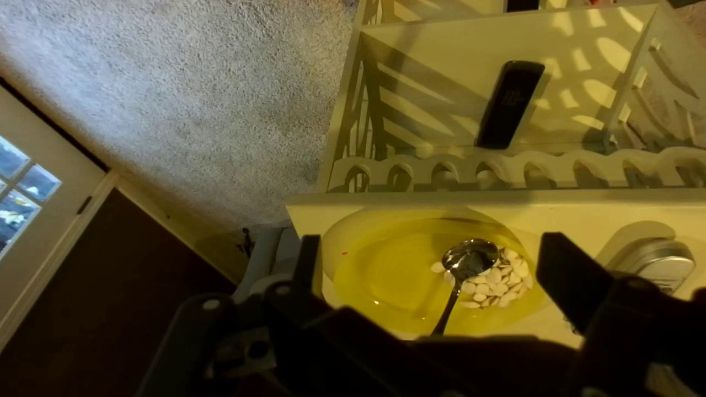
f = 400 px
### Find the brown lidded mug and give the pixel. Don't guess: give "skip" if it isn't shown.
skip

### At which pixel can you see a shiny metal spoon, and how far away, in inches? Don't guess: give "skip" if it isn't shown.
(x=468, y=259), 13.1 inches

